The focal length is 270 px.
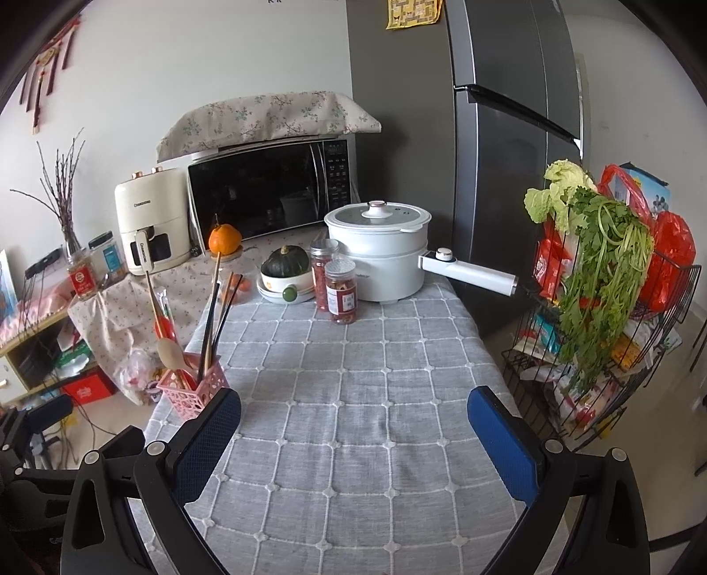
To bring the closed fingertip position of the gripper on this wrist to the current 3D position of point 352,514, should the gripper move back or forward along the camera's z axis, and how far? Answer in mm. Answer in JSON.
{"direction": "forward", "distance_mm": 111}

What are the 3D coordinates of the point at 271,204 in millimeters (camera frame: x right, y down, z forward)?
(-224, -286, 666)

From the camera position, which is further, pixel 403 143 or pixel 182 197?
pixel 403 143

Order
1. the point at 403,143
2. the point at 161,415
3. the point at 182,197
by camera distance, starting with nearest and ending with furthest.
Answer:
the point at 161,415 → the point at 182,197 → the point at 403,143

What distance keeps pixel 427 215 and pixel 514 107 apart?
1.489 ft

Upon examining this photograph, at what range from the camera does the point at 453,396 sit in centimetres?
37.3

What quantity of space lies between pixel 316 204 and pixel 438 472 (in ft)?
2.289

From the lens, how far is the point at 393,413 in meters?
0.361

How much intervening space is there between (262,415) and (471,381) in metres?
0.324

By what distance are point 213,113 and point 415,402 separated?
739 millimetres

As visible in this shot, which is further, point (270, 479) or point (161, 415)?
point (161, 415)

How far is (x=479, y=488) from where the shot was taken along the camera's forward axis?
0.244 meters

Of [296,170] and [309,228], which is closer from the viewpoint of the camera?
[296,170]

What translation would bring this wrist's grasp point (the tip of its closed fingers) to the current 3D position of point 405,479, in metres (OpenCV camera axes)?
(0.058, 0.161, 0.144)

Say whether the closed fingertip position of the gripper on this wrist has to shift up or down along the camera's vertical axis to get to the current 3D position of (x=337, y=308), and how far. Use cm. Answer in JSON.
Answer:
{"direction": "up", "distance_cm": 4.2}

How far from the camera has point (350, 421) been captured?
353 mm

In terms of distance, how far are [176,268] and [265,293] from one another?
1.061ft

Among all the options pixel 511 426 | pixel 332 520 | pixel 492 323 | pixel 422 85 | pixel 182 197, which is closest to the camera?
pixel 511 426

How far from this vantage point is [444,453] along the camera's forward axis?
0.974 ft

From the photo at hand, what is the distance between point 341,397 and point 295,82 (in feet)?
3.429

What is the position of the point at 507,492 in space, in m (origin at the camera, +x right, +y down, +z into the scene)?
(0.176, 0.211, 0.228)

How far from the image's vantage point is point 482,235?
2.084 feet

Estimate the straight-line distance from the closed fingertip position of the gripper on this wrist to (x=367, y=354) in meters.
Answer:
0.338

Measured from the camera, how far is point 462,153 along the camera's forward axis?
54.3 cm

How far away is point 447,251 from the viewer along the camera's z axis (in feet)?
1.702

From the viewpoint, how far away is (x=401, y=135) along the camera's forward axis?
0.701 meters

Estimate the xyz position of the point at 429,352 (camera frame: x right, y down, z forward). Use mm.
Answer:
(128, 71, 456)
